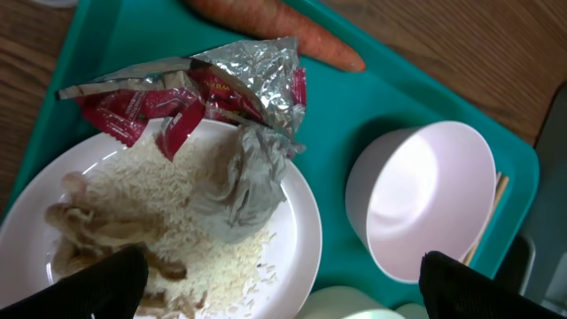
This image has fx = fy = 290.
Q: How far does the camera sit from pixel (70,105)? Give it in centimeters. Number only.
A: 14.9
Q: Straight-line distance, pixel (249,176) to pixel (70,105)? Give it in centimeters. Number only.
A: 10.1
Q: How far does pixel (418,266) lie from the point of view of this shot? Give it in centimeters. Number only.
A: 22.2
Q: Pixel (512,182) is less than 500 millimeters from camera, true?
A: Yes
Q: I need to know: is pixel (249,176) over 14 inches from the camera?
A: No
